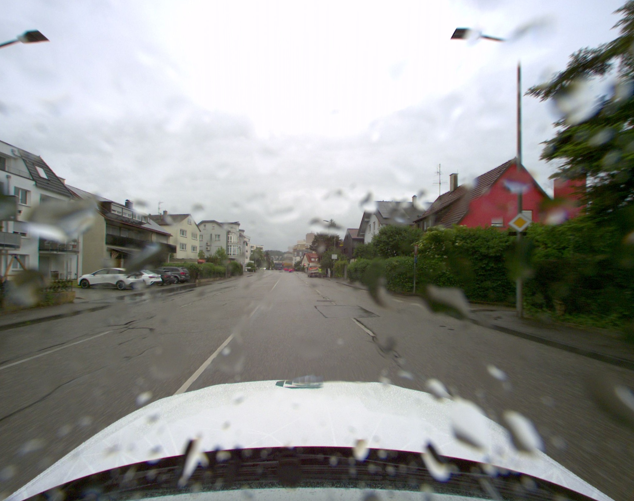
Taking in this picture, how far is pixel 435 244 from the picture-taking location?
19.5 metres

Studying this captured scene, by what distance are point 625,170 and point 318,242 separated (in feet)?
226

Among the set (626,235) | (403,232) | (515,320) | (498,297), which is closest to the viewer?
(626,235)

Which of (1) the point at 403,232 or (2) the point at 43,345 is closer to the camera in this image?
(2) the point at 43,345

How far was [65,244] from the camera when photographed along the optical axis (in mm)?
27382

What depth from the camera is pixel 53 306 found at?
1078 cm

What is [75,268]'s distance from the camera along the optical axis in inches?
1176

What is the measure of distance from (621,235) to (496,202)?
1714 cm

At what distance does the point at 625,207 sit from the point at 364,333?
565 cm

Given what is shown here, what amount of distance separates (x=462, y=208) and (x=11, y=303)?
26.8 metres

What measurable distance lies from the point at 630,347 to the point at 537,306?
147 inches

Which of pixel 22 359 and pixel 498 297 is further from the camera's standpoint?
pixel 498 297

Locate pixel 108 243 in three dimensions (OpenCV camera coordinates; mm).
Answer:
(-23821, -816, 31568)

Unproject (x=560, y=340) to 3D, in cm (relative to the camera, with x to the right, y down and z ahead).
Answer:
(463, 171, 585)

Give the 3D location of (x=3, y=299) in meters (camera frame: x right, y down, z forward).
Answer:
(-10.82, 1.66, 9.15)

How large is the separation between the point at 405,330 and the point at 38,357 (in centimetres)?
759

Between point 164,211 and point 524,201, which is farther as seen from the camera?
point 164,211

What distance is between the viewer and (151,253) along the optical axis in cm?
4050

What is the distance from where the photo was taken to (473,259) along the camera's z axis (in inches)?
704

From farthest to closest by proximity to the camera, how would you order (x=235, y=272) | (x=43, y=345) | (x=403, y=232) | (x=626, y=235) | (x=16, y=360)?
1. (x=235, y=272)
2. (x=403, y=232)
3. (x=626, y=235)
4. (x=43, y=345)
5. (x=16, y=360)

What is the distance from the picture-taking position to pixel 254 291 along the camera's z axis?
1991 cm

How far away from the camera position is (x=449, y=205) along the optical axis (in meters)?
26.2

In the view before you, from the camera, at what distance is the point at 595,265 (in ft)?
23.9
